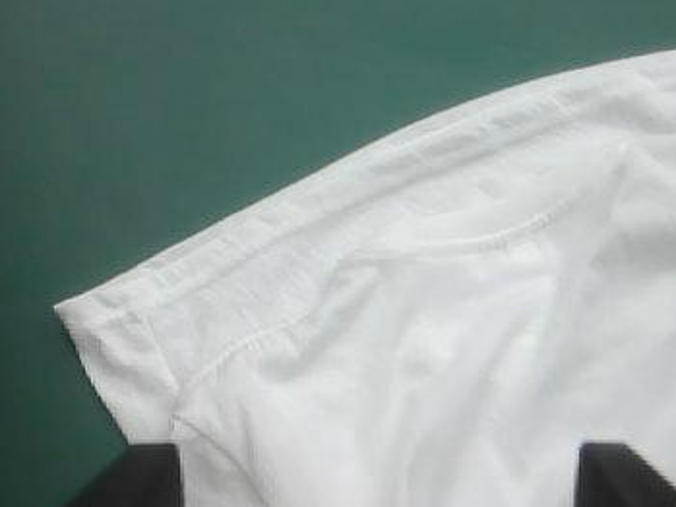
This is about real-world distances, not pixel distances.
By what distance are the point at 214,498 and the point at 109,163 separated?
18.6 centimetres

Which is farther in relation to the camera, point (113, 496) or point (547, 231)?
point (547, 231)

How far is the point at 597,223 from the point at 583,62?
0.108 m

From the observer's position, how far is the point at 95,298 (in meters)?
0.465

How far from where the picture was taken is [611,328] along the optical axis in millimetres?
466

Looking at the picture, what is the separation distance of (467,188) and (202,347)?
0.528 feet

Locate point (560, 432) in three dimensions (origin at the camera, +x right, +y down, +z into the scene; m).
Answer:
(0.104, 0.083, 0.441)

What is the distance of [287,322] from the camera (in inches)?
18.15

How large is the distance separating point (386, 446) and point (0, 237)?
216mm

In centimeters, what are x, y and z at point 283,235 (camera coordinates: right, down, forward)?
(-2.7, -0.9, 48.5)

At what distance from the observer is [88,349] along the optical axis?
0.454 metres

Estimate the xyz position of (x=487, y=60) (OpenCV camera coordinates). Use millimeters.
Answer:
(85, -110, 544)

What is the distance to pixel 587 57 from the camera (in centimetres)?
54.6

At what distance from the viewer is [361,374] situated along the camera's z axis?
1.475 feet

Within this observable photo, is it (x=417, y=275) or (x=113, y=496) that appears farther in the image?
(x=417, y=275)

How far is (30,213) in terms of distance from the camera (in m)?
0.488

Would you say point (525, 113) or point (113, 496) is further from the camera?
point (525, 113)

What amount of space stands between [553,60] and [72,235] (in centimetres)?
28.1

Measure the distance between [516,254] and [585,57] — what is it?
14.0 cm

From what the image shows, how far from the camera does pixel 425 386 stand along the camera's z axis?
0.448 m

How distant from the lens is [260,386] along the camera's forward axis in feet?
1.455
